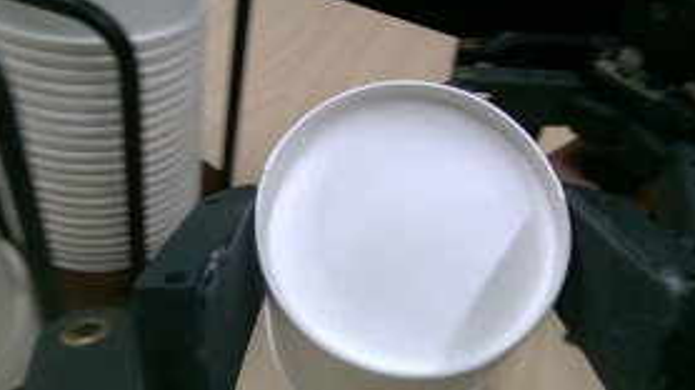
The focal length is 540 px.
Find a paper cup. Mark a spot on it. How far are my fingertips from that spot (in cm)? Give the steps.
Where the fingertips would meet: pixel (402, 226), depth ~ 11.4 cm
Paper cup: pixel (411, 213), depth ~ 9.2 cm
Forward = object depth - fingertip depth = 9.2 - 11.4 = -2.2 cm
Right of the fingertips ~ 0.0 cm
Down from the fingertips ~ -0.4 cm
Total distance = sqrt(forward**2 + right**2 + down**2) = sqrt((-2.2)**2 + 0.0**2 + (-0.4)**2) = 2.2 cm
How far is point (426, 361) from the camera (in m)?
0.08
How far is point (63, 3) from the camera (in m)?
0.13
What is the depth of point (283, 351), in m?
0.11
